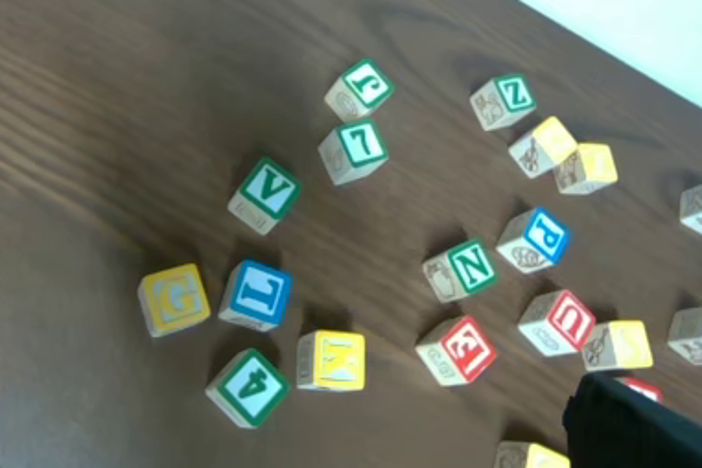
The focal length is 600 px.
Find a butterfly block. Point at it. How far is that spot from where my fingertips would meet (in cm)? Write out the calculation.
Where the fingertips would meet: pixel (269, 409), depth ≈ 9.5 cm
Butterfly block: pixel (174, 304), depth ≈ 31.6 cm
Forward = object depth - fingertip depth = 31.6 - 9.5 = 22.1 cm
Right of the fingertips ≈ -5.3 cm
Down from the fingertips ≈ 2.3 cm
Straight-line distance = √(forward² + right² + down²) = √(22.1² + (-5.3)² + 2.3²) = 22.8 cm
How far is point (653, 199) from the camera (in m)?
0.489
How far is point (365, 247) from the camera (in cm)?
39.6
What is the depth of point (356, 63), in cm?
44.5
